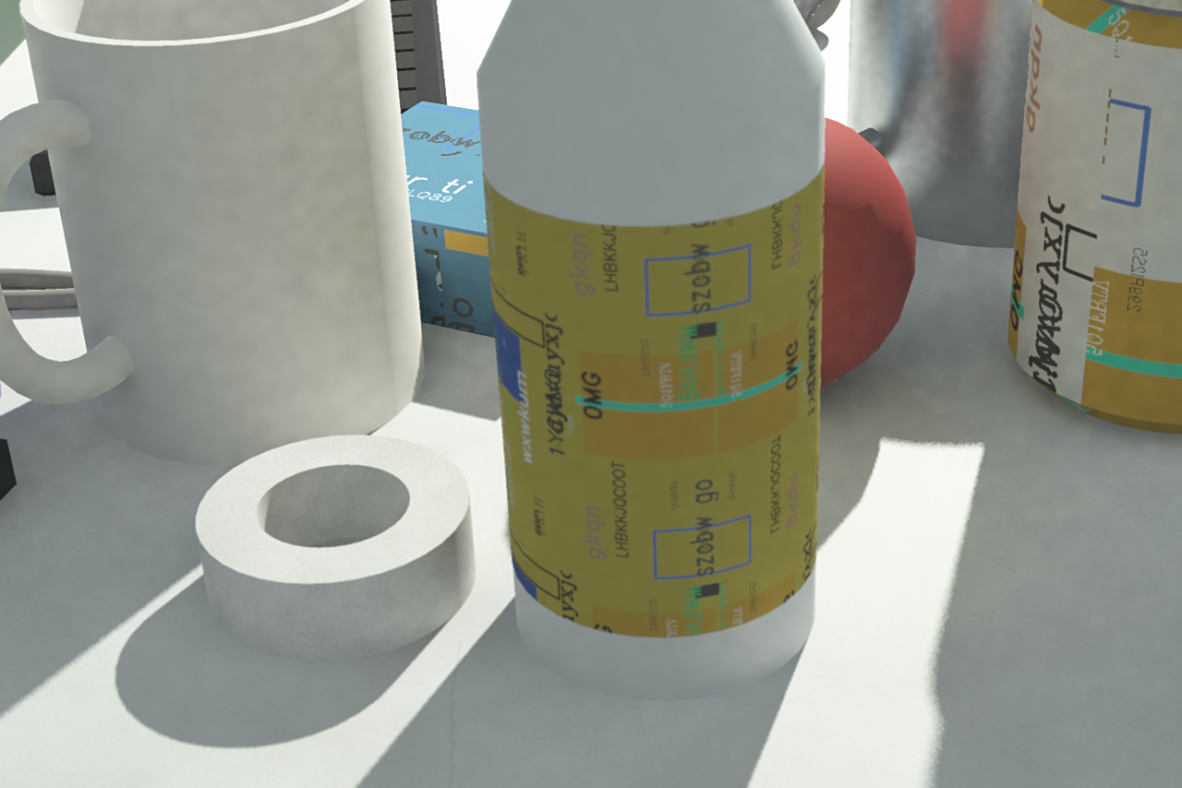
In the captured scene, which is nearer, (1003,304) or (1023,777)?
(1023,777)

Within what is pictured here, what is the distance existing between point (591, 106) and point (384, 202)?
14.1 cm

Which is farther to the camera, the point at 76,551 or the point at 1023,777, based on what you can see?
the point at 76,551

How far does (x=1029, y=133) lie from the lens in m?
0.438

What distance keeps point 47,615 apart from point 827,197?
0.630 ft

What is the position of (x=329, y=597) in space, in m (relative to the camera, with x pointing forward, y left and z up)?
(0.373, 0.051, -0.040)

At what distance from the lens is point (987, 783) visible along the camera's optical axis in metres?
0.341

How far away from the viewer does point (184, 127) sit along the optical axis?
15.99 inches

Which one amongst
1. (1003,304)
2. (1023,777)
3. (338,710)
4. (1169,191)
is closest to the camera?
(1023,777)

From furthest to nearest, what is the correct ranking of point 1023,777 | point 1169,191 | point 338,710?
point 1169,191
point 338,710
point 1023,777

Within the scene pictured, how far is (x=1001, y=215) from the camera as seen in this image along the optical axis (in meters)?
0.529

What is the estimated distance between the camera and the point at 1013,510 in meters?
0.417

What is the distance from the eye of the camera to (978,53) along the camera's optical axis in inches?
19.99

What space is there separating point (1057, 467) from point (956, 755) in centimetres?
10.5

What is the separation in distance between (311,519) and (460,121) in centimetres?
17.6

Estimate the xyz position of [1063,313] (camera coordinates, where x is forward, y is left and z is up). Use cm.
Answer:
(43.9, -10.9, 1.9)

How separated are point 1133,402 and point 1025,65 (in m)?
0.114

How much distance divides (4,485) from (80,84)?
0.096 meters

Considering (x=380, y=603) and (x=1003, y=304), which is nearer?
(x=380, y=603)

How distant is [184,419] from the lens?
0.444m

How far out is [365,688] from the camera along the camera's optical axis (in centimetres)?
37.2

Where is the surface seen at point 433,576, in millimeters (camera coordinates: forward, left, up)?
(383, 32, -37)

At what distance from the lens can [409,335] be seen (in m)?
0.465
